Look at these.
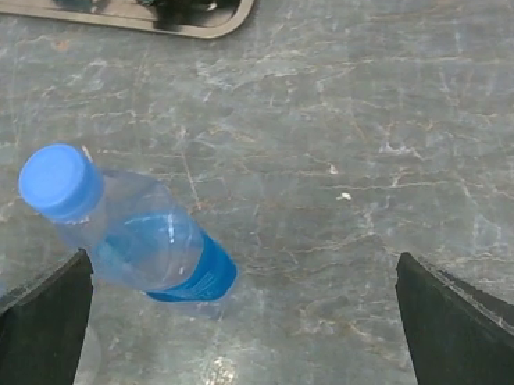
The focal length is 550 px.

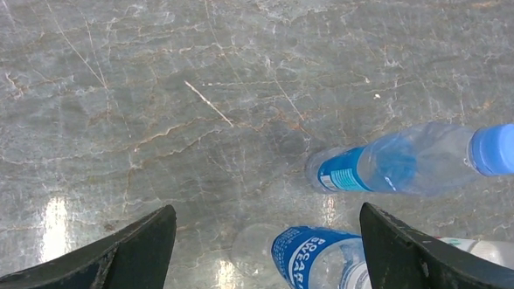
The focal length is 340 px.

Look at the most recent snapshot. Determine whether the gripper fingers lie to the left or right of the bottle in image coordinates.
left
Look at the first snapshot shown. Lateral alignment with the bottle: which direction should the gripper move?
left
